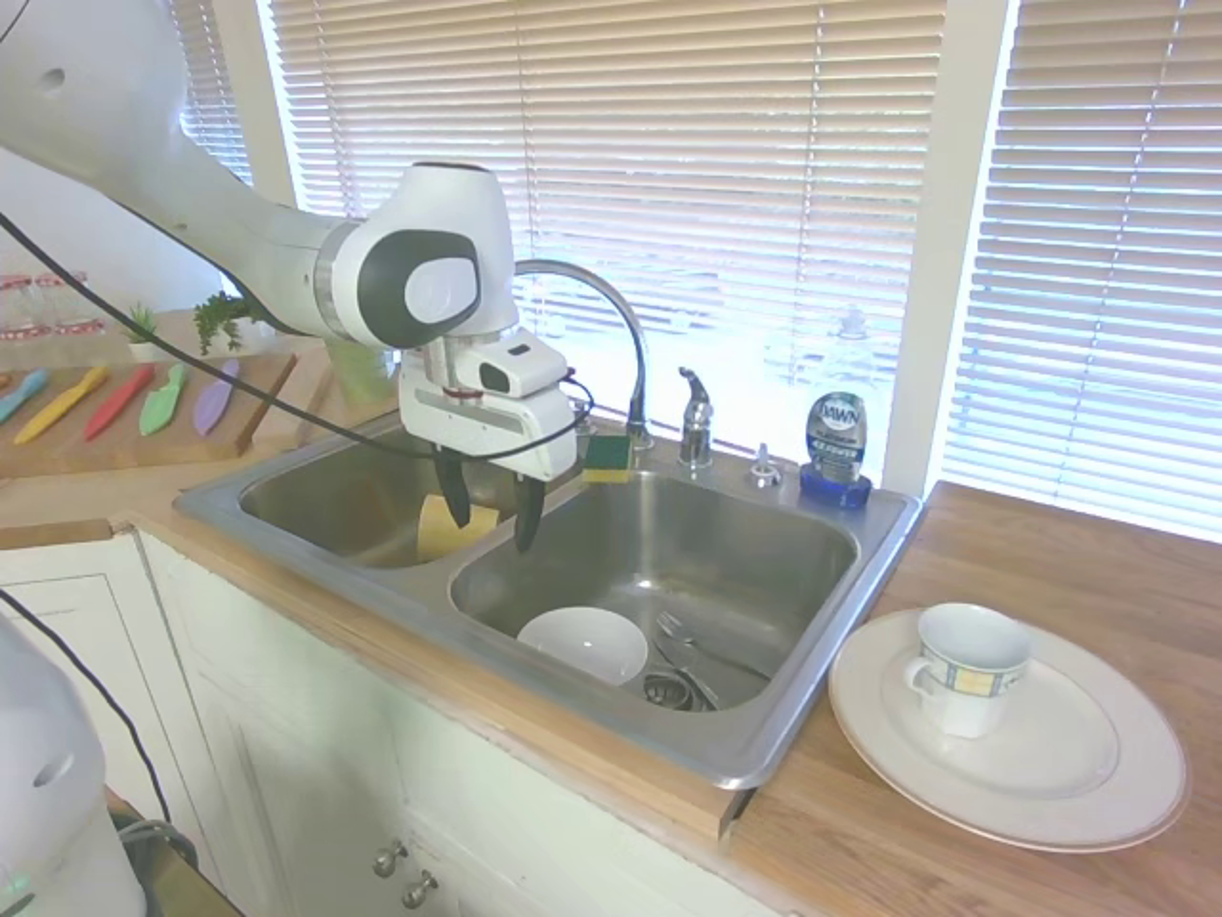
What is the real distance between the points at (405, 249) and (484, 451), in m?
0.216
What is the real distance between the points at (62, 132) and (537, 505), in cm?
44.7
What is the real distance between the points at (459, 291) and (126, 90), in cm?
24.0
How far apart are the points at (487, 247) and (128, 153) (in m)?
0.264
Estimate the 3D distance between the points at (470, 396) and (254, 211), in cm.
21.5
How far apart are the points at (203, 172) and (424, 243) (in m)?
0.148
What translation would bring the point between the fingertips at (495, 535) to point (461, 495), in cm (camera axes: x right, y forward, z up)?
-3.5, 0.3, 4.0
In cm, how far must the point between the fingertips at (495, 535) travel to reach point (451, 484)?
6.8
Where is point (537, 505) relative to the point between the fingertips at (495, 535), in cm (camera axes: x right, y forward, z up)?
4.7, -4.9, 3.4
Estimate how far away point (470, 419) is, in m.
0.675
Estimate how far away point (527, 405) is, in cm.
61.3
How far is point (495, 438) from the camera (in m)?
0.663
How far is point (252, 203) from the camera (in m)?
0.538
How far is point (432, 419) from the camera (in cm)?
71.1
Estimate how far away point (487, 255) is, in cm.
59.2
